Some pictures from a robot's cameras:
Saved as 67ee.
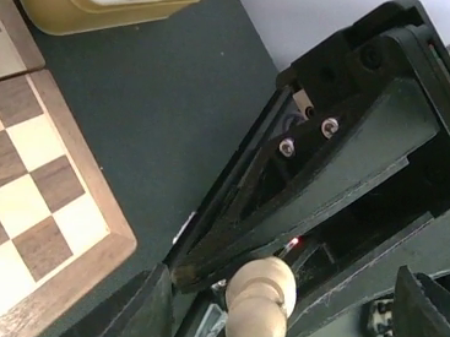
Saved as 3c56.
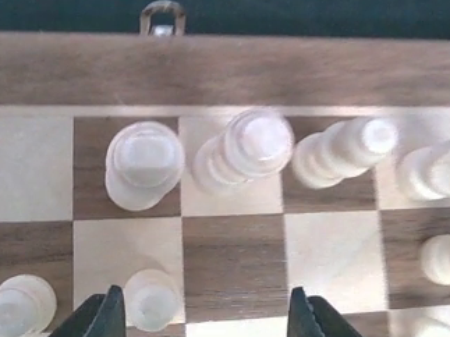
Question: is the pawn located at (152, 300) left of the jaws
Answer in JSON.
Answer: {"estimate": true}

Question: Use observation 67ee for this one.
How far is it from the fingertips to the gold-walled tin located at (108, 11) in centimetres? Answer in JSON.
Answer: {"estimate_cm": 32.9}

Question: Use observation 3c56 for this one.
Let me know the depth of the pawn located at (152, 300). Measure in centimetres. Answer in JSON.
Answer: {"estimate_cm": 12.6}

